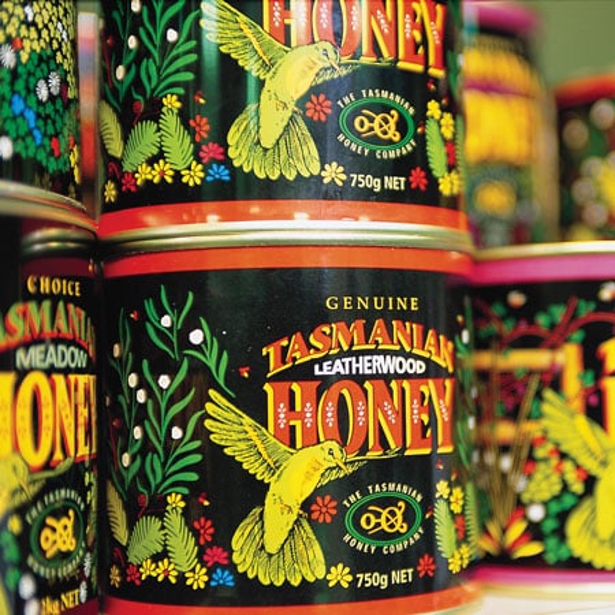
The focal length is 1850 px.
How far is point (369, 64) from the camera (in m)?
0.444
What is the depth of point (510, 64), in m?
0.573
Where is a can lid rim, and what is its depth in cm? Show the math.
Location: (289, 237)
Edges: (100, 242), (469, 234)
Size in the image = sqrt((469 - 100)**2 + (242 - 234)**2) = 369 px
Physical size ~ 8.7 cm
Distance from the camera = focal length * physical size / size in the image = 1850 * 8.7 / 369 = 43.6 cm
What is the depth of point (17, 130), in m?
0.414
